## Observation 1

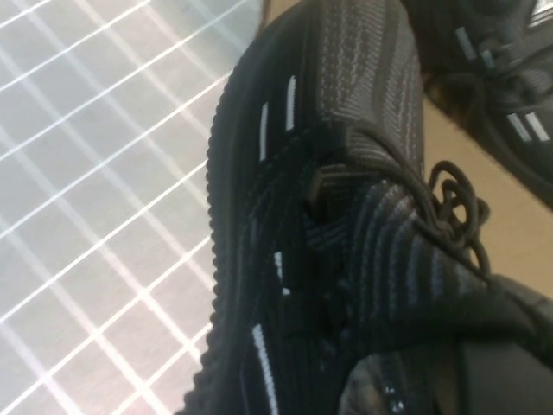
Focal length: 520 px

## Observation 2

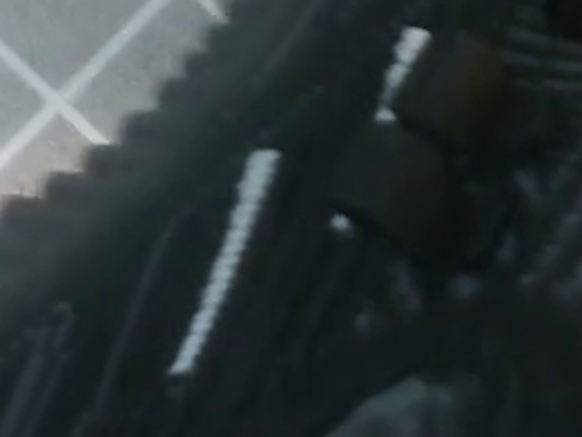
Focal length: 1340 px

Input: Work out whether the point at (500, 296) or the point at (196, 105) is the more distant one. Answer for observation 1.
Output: The point at (196, 105).
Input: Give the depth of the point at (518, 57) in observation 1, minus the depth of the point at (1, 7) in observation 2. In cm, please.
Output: 12.4 centimetres.
